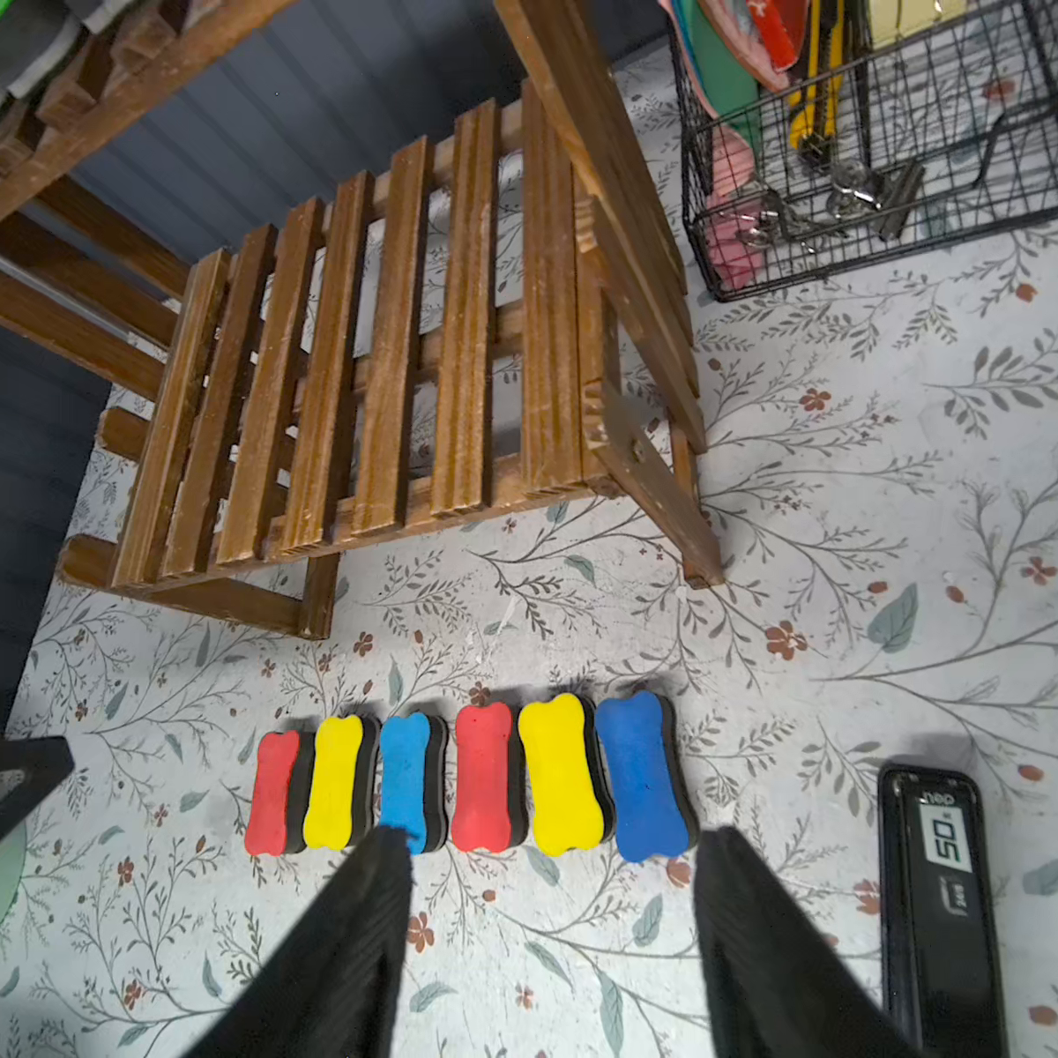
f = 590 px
- Estimate the red eraser near (x=487, y=824)'s real width, not how big it looks in the image. A rough figure will do. Don't use digits.
- thirty-eight millimetres
- If I'm looking through this camera, how far away is the red eraser near (x=487, y=824)? A rough figure will do. Don't use digits.
- three hundred seventeen millimetres
- The blue eraser near (x=633, y=721): how wide? A rough figure will do. Don't use digits.
- thirty-five millimetres
- depth of the yellow eraser near (x=569, y=821)
A rough figure will do. Don't use digits.
- two hundred ninety-nine millimetres
